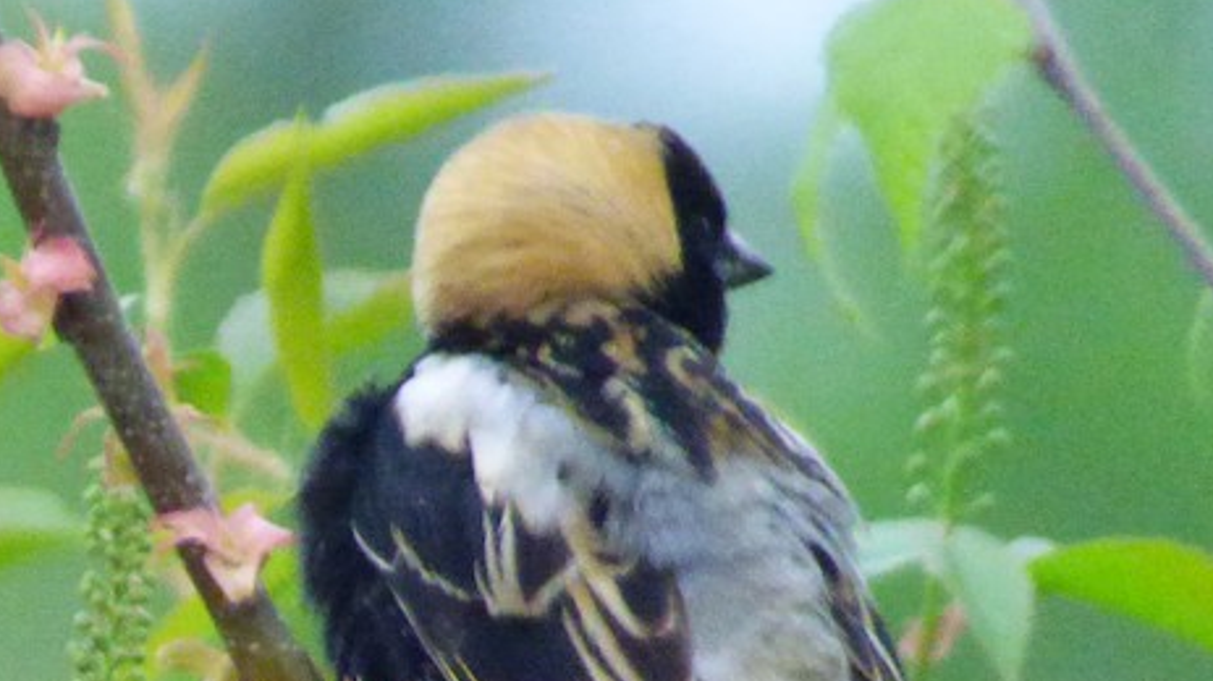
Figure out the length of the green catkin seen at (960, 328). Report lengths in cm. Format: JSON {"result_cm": 4.7}
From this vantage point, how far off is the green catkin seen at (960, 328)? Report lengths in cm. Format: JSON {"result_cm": 59.2}
